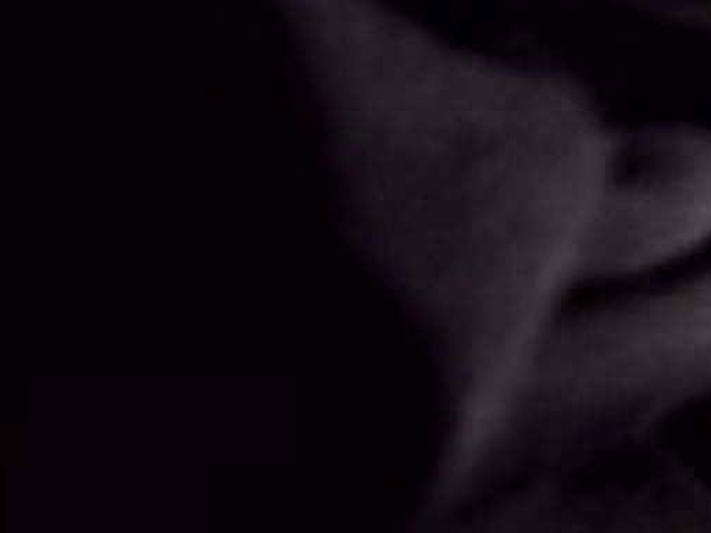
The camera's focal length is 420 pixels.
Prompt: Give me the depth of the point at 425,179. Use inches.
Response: Approx. 1.8 in

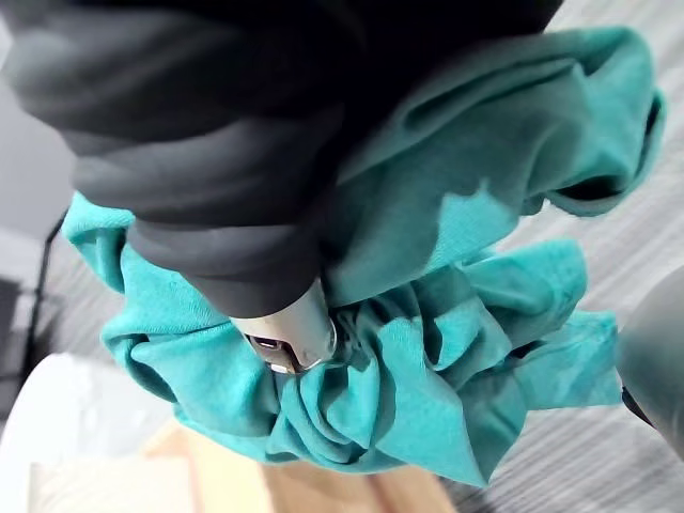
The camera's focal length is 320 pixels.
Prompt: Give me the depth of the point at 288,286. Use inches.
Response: Approx. 2.9 in

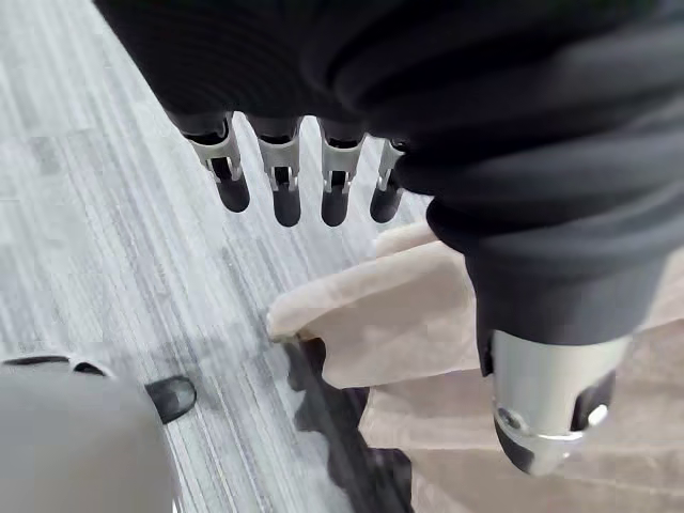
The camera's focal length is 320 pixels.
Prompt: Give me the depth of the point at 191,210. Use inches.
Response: Approx. 23.0 in

